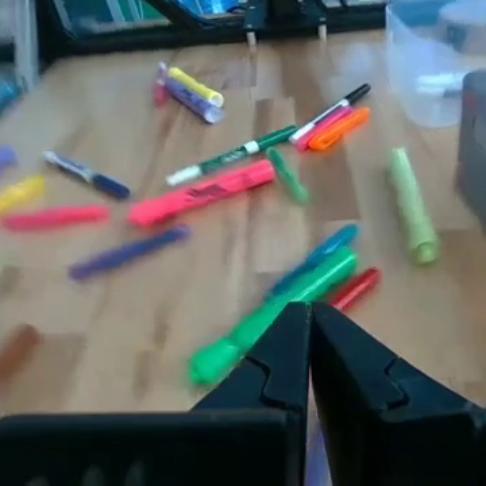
Operator: If a tag for the gripper must sit beside it facing the red marker at (359,284), should it go on the gripper's right or left side?
Robot: Right
Operator: Looking from the camera, should the label 'the long pink highlighter at (239,180) is on the right of the red marker at (359,284)' be rejected?
Robot: Yes
Operator: To move the view from the purple marker at (124,254) over to the long pink highlighter at (239,180), should the frame pan left or right?
Robot: Right
Operator: For the green highlighter at (215,358) to have a smaller x coordinate than the purple marker at (124,254), which way must the x-axis increase across the image: left or right?
Robot: Left
Operator: A caption banner slides in from one edge of the photo. From which edge, bottom or top, must it come to cover the green highlighter at (215,358) before the long pink highlighter at (239,180)?
Robot: Bottom
